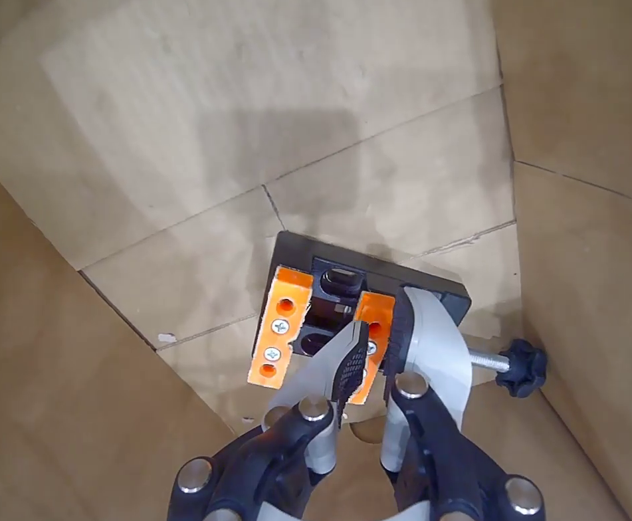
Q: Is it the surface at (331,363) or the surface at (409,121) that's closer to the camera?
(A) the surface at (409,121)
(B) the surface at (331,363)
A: (B) the surface at (331,363)
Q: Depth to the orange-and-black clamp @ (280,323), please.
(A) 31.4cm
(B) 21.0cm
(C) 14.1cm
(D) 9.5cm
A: (C) 14.1cm
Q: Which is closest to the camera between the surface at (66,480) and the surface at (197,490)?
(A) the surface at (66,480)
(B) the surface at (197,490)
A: (B) the surface at (197,490)
